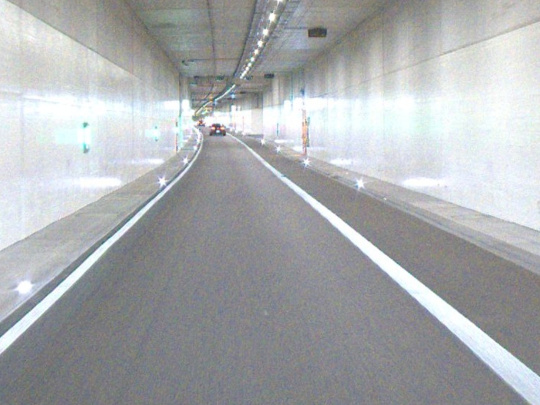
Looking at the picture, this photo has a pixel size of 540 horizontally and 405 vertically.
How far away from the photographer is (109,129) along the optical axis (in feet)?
94.9

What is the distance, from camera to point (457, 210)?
79.4 ft

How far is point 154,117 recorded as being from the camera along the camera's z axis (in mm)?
46757

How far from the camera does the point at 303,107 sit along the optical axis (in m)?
71.6

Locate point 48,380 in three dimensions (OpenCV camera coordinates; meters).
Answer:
(-1.39, 1.06, 7.83)

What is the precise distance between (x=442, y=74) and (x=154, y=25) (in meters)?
16.9

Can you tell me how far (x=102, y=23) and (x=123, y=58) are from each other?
5393 mm

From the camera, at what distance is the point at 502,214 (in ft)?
70.1

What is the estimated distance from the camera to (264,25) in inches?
1673

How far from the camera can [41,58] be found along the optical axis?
18.5m

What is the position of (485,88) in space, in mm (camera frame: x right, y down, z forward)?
(3922, -1975, 22514)

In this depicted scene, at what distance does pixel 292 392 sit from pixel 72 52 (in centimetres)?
1536

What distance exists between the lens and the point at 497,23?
21.6 metres

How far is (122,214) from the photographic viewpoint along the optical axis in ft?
74.6

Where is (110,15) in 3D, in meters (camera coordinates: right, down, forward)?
(-3.85, -4.27, 29.61)
